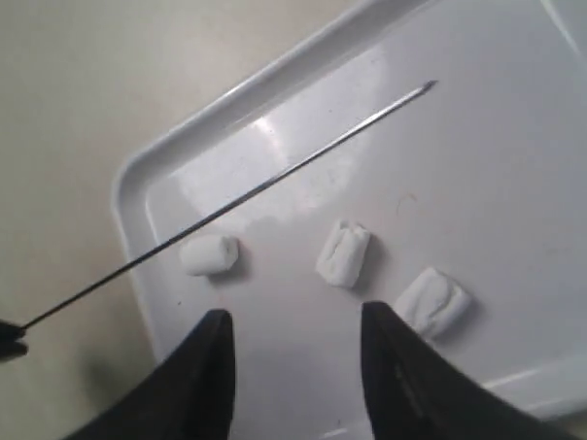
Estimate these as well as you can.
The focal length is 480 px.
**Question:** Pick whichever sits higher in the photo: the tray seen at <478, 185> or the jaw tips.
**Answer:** The tray seen at <478, 185>

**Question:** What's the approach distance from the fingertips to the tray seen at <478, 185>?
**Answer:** Roughly 99 mm

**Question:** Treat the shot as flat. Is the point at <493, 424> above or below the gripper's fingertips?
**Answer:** Below

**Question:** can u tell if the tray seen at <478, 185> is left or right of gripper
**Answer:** Right

